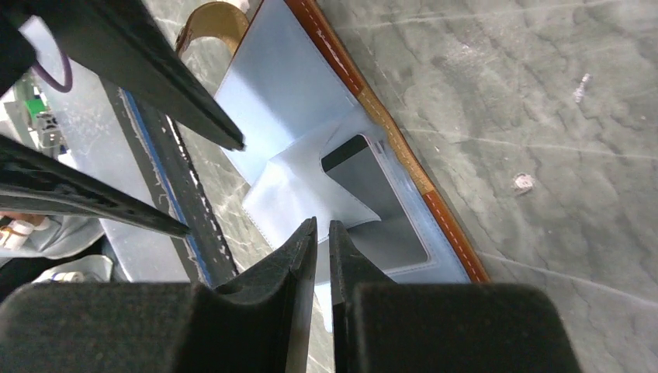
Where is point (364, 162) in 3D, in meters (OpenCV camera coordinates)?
(0.011, -0.009, 0.130)

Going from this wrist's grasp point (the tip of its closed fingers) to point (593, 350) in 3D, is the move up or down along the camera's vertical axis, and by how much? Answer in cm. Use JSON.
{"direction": "down", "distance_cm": 3.2}

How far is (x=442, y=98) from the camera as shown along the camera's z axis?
10.8cm

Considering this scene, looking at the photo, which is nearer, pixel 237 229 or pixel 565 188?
pixel 565 188

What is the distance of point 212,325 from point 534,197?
0.097 metres

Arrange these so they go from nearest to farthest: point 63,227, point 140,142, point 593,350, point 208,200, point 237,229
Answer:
point 593,350 < point 237,229 < point 208,200 < point 140,142 < point 63,227

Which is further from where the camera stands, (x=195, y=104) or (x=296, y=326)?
(x=195, y=104)

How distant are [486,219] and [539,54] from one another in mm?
52

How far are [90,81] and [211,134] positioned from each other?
0.336 metres

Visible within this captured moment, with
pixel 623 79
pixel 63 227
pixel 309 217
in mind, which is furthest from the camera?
pixel 63 227

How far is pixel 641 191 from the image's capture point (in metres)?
0.082

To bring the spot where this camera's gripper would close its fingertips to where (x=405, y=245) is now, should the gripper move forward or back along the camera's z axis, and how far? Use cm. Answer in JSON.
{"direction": "back", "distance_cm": 1.8}

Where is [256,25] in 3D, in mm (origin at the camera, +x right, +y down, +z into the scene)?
(-33, -67, 141)

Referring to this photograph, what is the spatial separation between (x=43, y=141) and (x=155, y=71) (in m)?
0.770

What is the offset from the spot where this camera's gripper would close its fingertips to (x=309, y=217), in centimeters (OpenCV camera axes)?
(-0.6, -0.3, 1.3)

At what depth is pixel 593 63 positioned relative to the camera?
0.262ft

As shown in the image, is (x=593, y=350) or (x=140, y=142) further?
(x=140, y=142)

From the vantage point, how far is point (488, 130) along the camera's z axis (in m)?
0.102

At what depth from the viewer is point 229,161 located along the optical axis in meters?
0.219

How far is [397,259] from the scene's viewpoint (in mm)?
135

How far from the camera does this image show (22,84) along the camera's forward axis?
67.2 cm

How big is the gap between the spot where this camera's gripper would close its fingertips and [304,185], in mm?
22

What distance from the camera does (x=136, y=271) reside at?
0.572 meters

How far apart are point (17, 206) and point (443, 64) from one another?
0.483ft

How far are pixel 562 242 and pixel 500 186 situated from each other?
23 millimetres

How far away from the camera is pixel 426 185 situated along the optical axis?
0.121 m

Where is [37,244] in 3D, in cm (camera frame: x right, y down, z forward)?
(-77.9, 15.6, 87.2)
